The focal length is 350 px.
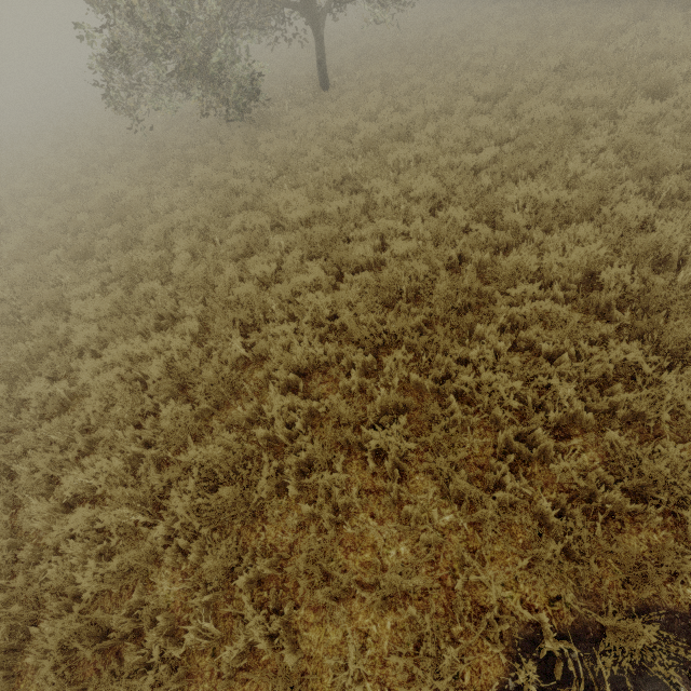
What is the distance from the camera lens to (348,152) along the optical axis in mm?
10328

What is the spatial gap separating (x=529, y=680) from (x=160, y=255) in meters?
9.79

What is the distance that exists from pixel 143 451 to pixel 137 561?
1.42 meters

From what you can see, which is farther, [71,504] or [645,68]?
[645,68]

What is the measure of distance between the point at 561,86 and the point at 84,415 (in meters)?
13.7

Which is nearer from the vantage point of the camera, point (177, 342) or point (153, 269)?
point (177, 342)

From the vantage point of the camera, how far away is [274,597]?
334 cm

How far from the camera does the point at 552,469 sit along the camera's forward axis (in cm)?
347

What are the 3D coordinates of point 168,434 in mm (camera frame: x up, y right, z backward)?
(-1214, -2405, -4707)

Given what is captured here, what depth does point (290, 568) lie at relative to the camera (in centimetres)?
315

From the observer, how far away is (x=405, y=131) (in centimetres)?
982

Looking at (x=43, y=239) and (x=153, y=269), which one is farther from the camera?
(x=43, y=239)

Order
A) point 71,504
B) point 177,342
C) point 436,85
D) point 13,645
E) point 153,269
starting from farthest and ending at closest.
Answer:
point 436,85 > point 153,269 > point 177,342 > point 71,504 > point 13,645

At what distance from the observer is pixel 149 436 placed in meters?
4.65

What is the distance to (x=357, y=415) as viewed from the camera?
4.38 m

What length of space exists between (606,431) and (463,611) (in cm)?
244

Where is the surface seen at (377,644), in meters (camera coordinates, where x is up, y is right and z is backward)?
(-2.68, 0.29, -3.10)

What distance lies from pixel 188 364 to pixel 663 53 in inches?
584

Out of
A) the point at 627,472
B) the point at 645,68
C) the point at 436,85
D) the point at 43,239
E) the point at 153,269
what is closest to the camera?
the point at 627,472

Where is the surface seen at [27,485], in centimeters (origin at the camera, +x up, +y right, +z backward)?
(-189, -431, -468)

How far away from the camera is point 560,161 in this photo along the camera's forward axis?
6.92 metres

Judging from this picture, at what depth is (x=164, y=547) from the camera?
4074 mm
